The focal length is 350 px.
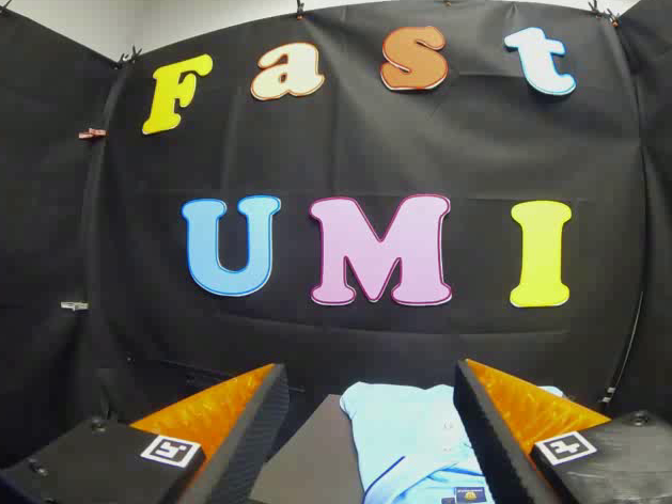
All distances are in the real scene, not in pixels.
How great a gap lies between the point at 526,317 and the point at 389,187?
1.741 feet

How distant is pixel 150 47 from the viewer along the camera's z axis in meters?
1.21

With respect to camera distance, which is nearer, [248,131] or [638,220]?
[638,220]

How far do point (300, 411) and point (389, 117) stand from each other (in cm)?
99.6

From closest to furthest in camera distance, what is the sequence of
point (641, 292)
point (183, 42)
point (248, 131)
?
point (641, 292), point (248, 131), point (183, 42)

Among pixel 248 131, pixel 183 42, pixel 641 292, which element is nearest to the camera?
pixel 641 292

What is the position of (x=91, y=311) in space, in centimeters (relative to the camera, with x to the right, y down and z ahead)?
(-96.3, 28.9, 110.9)

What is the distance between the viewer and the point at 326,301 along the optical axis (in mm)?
922

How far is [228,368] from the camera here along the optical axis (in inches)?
39.22

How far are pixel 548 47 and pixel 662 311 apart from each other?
37.70 inches

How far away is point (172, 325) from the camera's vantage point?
1.05 metres

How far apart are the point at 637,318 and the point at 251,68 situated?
150.7cm

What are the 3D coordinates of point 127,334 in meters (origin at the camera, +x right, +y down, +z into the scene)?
(-0.780, 0.368, 1.107)

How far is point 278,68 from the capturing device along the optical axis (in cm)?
97.7

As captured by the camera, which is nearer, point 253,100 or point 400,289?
point 400,289

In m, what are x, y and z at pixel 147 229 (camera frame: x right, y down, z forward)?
(-0.650, -0.075, 1.082)

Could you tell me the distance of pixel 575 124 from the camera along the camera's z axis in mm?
743

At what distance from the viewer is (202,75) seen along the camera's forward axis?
1054 mm

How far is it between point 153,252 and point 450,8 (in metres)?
1.37

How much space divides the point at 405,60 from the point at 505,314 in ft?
2.86

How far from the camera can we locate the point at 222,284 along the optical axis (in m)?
1.00

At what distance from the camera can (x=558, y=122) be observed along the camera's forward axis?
75.8cm

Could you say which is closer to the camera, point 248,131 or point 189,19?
point 248,131
